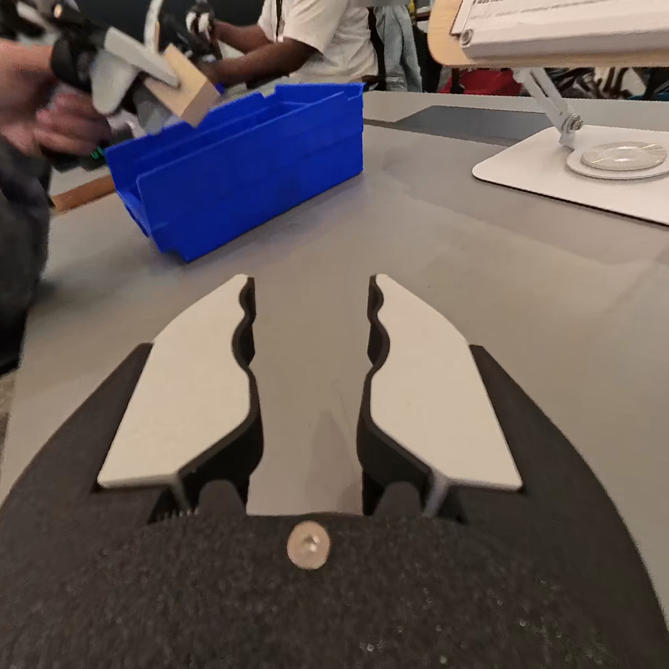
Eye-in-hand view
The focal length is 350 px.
Depth-wise, of the surface at x=65, y=256 and the surface at x=120, y=595, the nearer is the surface at x=120, y=595.
The vector from the surface at x=152, y=438 to the surface at x=262, y=408 has a length of 6.3 inches.
The surface at x=65, y=256 and the surface at x=410, y=37 are 50.4 inches apart.
The camera's distance to the surface at x=152, y=438 comes out to 2.7 inches.
The actual distance between the surface at x=120, y=595 and the surface at x=13, y=625 is close to 0.6 inches.
The range from the camera to the surface at x=262, y=408 is 8.8 inches.
Weighing the surface at x=438, y=171 against the surface at x=410, y=37 for camera distance, the nearer is the surface at x=438, y=171.
The surface at x=13, y=625 has a depth from the camera of 1.8 inches.
